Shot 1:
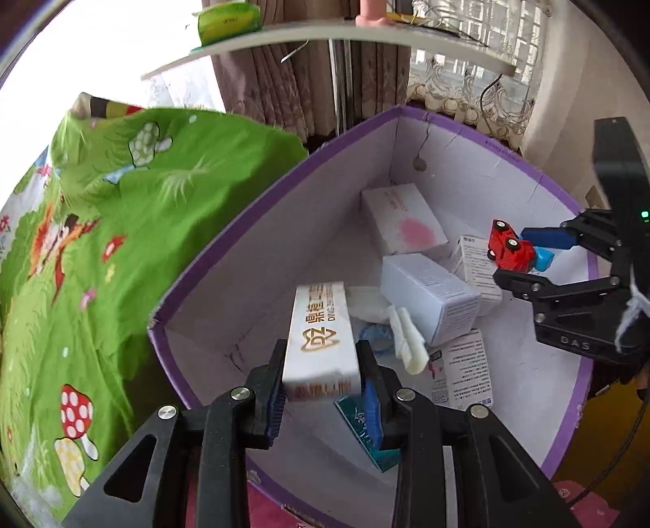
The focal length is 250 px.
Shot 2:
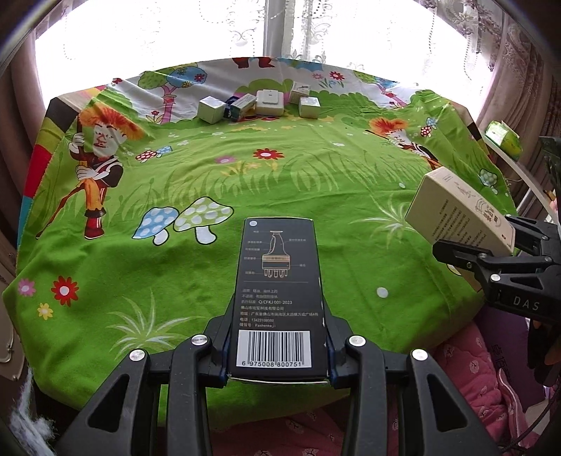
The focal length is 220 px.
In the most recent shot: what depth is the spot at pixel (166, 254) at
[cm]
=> The spot at pixel (166, 254) sits about 16.0 centimetres away.
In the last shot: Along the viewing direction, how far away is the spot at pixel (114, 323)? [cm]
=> Looks like 12.3 centimetres.
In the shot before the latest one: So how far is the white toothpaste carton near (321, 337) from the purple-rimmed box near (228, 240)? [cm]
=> 7.9 centimetres or so.
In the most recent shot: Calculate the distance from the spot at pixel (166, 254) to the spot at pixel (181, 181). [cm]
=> Approximately 11.3 centimetres.
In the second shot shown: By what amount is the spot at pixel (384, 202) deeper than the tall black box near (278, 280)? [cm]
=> Close to 13.3 centimetres.
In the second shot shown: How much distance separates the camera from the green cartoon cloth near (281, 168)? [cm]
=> It's about 25.6 centimetres away.
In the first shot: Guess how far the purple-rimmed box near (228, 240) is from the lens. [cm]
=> About 13.9 centimetres from the camera.
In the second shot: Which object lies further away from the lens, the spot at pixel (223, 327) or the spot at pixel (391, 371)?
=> The spot at pixel (223, 327) is the more distant one.
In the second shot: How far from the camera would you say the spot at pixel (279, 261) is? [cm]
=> It's roughly 9.9 centimetres from the lens.
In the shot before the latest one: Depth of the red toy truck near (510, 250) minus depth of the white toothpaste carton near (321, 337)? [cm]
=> The red toy truck near (510, 250) is farther by 4.5 centimetres.
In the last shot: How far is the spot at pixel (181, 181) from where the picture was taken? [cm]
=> It's 23.4 centimetres away.
